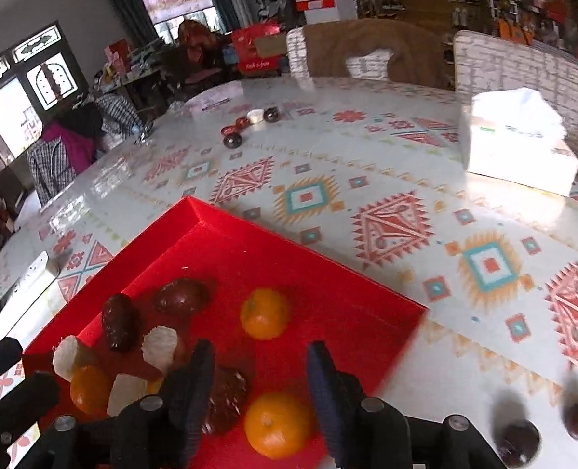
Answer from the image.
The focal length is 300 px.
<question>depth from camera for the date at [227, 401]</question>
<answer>Estimated at 13.8 centimeters.</answer>
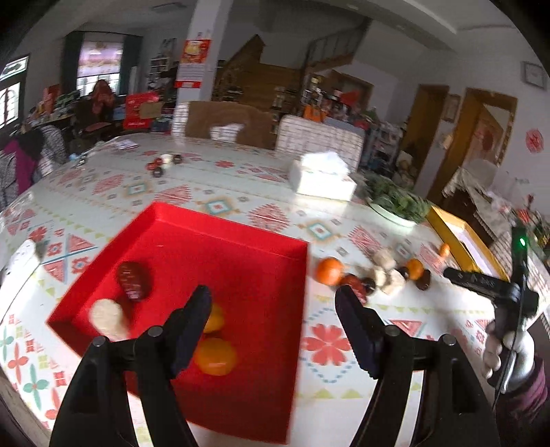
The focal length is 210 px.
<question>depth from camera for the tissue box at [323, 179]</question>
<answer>Estimated at 44.2 centimeters.</answer>
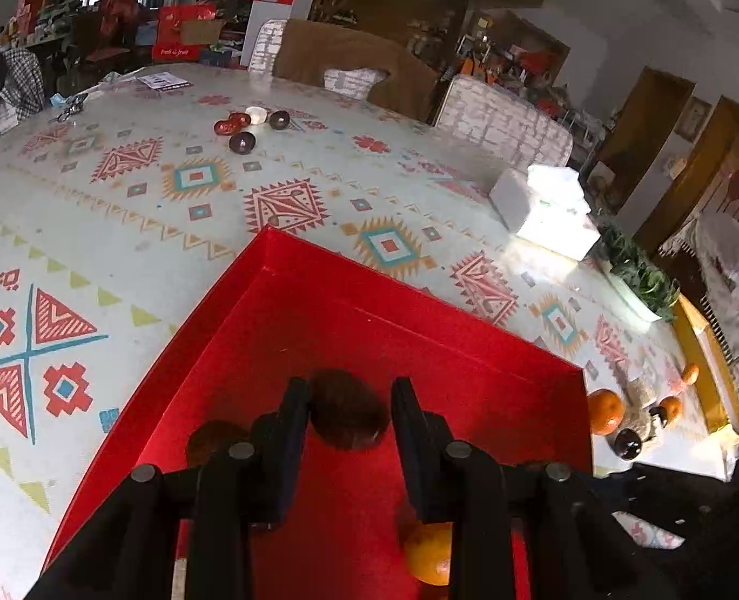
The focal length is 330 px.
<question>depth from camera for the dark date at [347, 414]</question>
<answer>Estimated at 11.0 centimeters.</answer>
